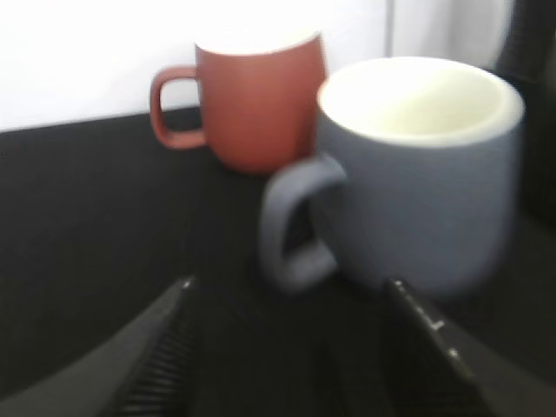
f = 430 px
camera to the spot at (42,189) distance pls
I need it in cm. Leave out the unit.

28.3

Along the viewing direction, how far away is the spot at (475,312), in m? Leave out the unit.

0.179

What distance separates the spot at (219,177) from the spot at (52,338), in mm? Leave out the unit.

129

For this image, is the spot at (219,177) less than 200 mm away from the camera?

No.

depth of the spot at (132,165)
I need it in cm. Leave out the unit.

29.7

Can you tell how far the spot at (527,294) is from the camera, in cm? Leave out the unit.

18.4

